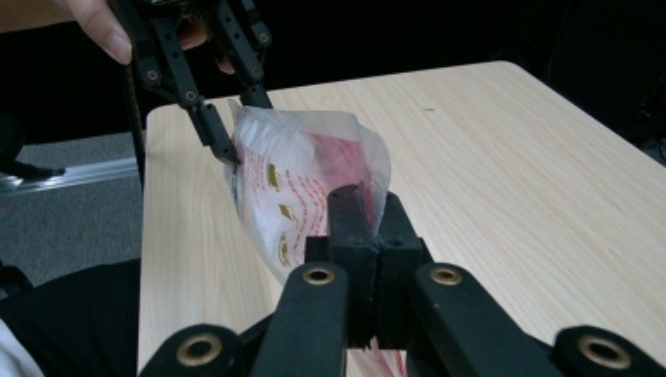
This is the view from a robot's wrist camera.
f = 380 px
- In terms of distance to the camera, which is greater: point (x=649, y=44) or point (x=550, y=332)?
- Point (x=649, y=44) lies farther out.
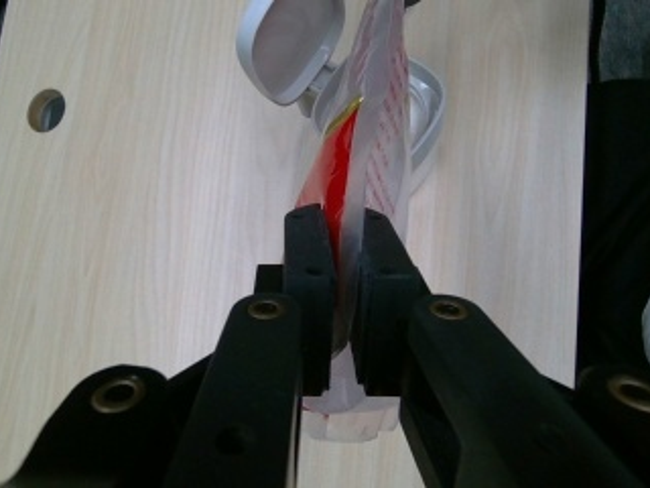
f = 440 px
- In terms of distance to the camera, which is greater: point (x=571, y=255) or point (x=19, y=147)?
- Point (x=19, y=147) lies farther out.
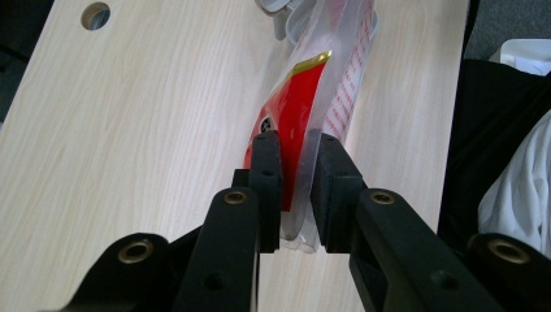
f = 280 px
- In terms of distance to the camera, which is greater: point (x=329, y=53) or point (x=55, y=115)?
- Point (x=55, y=115) lies farther out.
